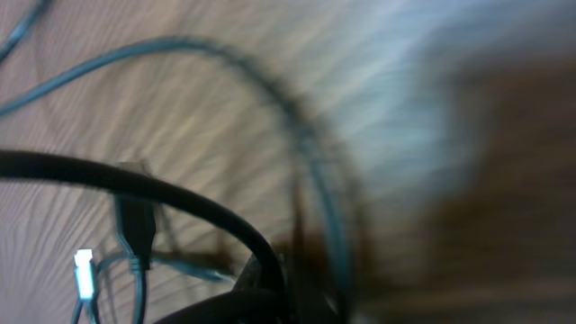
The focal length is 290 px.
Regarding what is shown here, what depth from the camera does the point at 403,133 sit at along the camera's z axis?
0.233ft

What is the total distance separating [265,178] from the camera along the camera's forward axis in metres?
0.097

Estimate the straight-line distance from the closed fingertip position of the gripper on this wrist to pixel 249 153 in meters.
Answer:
0.039

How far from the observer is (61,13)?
0.147m

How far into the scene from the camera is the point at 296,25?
0.080 meters

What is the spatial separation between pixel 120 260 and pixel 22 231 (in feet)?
0.557

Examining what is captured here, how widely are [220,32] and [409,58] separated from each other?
2.35 inches

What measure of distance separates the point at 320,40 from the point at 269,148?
3.5 centimetres

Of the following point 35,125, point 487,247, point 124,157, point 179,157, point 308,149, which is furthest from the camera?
point 35,125

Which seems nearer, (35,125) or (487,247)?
(487,247)

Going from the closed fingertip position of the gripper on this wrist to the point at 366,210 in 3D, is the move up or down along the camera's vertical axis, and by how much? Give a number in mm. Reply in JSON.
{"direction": "up", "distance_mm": 21}

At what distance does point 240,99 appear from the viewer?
96 mm

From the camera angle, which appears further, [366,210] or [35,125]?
[35,125]

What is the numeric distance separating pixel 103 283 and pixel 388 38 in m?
0.214

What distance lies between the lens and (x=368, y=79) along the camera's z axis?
0.239 feet

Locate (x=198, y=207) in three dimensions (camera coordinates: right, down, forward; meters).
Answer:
(-0.022, 0.012, 0.073)

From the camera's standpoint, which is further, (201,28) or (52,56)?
(52,56)

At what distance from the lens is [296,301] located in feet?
0.207

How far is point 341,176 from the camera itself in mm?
82

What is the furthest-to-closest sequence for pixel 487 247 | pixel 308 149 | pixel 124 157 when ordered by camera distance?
pixel 124 157 → pixel 308 149 → pixel 487 247

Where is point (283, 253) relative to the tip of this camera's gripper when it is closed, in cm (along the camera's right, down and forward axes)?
(-0.1, -0.3, 0.5)

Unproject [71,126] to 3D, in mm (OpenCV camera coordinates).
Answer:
(-123, -20, 166)

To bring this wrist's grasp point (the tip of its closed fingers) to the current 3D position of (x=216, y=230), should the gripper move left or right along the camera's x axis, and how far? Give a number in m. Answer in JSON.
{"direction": "left", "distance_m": 0.027}

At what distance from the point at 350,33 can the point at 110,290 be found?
0.202m

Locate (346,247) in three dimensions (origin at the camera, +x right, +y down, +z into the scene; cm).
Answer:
(1.8, 2.6, 8.6)

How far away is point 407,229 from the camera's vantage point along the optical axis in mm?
75

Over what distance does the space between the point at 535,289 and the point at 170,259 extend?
0.438 feet
